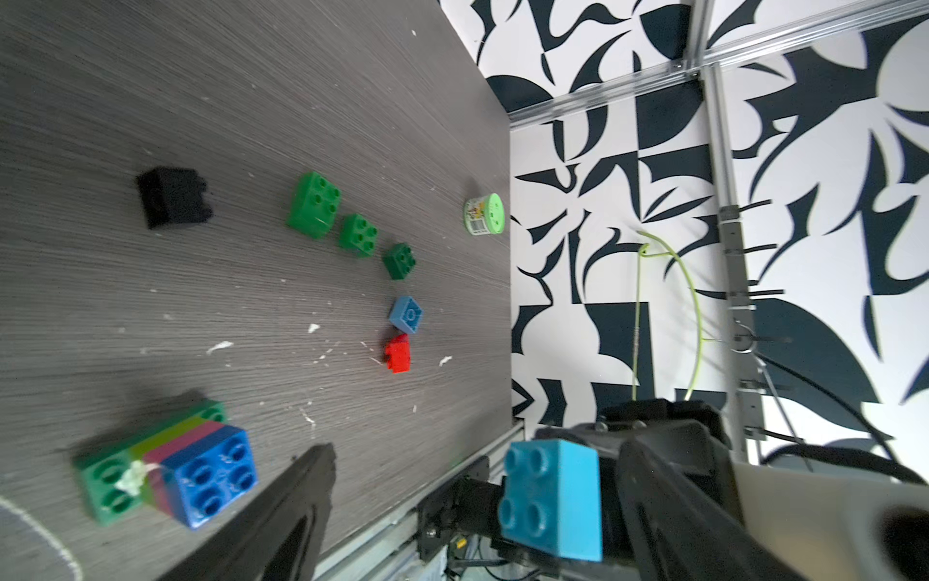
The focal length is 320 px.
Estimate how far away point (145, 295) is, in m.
0.202
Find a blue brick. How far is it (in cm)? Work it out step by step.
Location: (549, 505)
Edge pixels: (501, 500), (600, 500)
Size in the image = 600 - 501 = 99 px
True size ≈ 3.4 cm
Depth = focal length · true size / size in the image = 320 · 3.4 / 99 = 11.0 cm
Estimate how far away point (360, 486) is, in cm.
34.3
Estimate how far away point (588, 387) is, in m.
0.737
